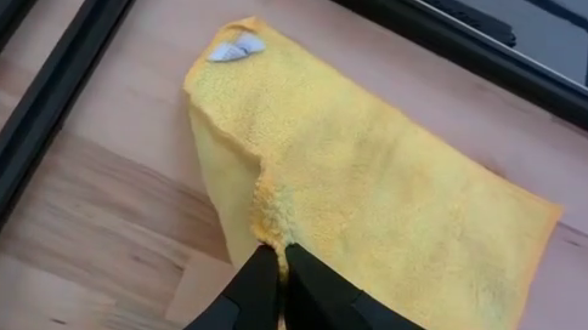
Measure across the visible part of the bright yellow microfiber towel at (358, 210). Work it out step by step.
Real span ≈ 28.1 cm
Opposite edges: (189, 105), (521, 313)
Apparent span = √((521 - 189)² + (313 - 105)²) = 392 px
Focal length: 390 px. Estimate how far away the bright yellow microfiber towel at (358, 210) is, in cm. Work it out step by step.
Distance = focal length × real span / apparent span = 390 × 28.1 / 392 = 28.0 cm
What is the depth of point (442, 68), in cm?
32.5
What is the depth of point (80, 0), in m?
0.261
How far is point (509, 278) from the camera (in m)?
0.290
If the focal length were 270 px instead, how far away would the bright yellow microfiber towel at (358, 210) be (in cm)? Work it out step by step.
Distance = focal length × real span / apparent span = 270 × 28.1 / 392 = 19.4 cm
